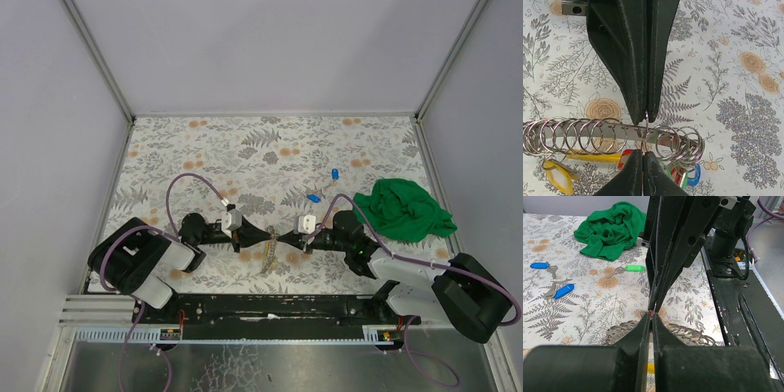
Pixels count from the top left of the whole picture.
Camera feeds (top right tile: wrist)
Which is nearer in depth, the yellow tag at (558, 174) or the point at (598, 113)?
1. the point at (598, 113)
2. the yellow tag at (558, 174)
2
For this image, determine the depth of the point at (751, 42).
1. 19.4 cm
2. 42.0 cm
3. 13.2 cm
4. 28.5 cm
2
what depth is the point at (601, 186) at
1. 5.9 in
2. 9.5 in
2
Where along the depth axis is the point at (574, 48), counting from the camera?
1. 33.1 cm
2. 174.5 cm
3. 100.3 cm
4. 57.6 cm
1
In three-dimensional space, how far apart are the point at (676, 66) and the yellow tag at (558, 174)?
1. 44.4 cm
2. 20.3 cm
2
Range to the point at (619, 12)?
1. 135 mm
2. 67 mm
1
